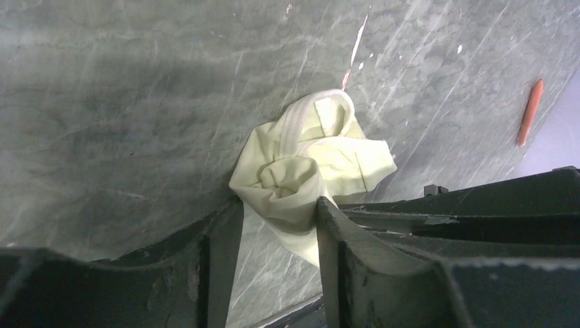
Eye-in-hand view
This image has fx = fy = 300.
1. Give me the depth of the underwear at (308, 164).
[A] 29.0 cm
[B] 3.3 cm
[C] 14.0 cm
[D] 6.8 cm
C
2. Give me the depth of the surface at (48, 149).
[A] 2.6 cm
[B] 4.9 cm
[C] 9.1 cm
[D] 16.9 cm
C
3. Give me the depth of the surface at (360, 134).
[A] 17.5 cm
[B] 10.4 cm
A
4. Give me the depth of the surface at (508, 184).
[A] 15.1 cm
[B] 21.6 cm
A
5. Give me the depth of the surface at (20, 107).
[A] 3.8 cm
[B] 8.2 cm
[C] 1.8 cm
B
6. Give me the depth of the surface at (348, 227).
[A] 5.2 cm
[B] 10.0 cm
B
